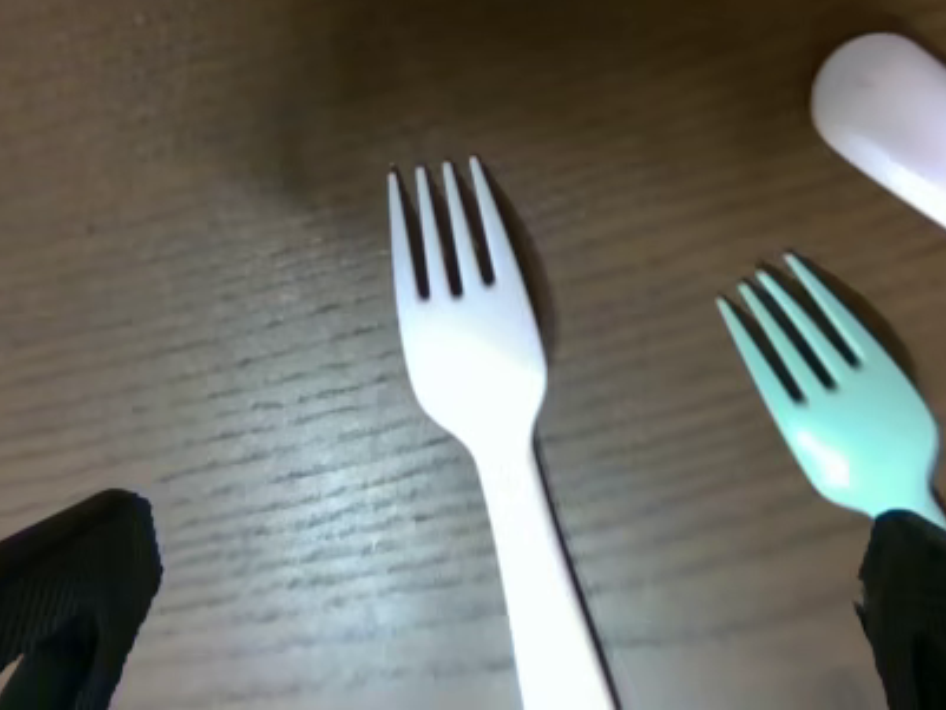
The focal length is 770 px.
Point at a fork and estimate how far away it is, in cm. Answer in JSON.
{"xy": [852, 416], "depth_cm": 14.2}
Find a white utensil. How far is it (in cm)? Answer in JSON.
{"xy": [904, 121], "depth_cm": 13.9}
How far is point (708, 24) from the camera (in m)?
0.136
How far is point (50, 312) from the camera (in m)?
0.151
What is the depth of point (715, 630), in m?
0.168
